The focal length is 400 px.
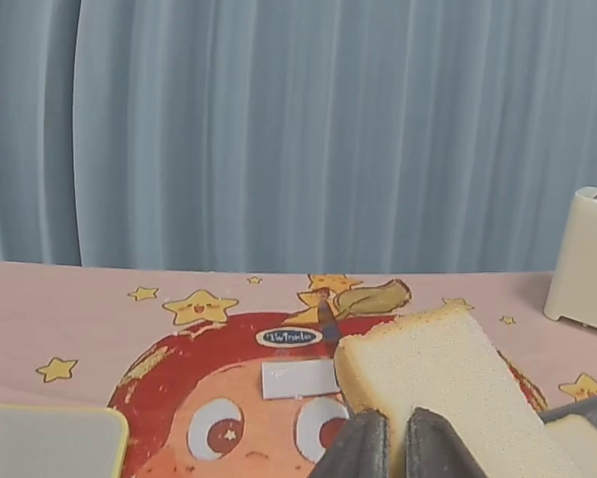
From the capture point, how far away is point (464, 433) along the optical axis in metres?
0.077

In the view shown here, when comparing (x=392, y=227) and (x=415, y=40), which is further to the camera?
(x=392, y=227)

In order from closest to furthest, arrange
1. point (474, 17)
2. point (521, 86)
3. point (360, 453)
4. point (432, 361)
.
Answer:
point (360, 453) → point (432, 361) → point (474, 17) → point (521, 86)

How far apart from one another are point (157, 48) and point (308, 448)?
3.061 ft

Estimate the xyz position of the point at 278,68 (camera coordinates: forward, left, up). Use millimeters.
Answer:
(914, 58, 403)

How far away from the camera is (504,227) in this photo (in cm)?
106.4

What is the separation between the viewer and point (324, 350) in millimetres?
380

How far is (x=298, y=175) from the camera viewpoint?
0.995 meters

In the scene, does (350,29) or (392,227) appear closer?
(350,29)

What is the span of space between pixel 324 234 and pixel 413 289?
1.779 feet

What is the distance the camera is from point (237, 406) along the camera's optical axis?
0.306 meters

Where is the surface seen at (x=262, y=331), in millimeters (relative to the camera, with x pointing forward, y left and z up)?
(415, 39, -95)

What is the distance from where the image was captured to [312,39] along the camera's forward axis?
0.891 metres

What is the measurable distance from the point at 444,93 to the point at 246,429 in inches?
36.64

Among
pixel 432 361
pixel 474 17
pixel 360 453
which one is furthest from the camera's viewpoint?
pixel 474 17

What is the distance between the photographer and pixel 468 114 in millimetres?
932

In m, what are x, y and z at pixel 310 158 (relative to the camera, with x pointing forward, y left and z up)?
(0.979, -0.026, 0.198)

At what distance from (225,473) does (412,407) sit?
0.211 m

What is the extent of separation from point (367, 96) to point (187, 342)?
2.474 feet

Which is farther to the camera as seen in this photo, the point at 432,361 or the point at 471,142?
the point at 471,142

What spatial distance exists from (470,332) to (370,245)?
3.186ft

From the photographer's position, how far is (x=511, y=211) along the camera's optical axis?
1.042 metres

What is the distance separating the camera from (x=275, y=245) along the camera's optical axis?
3.487 ft
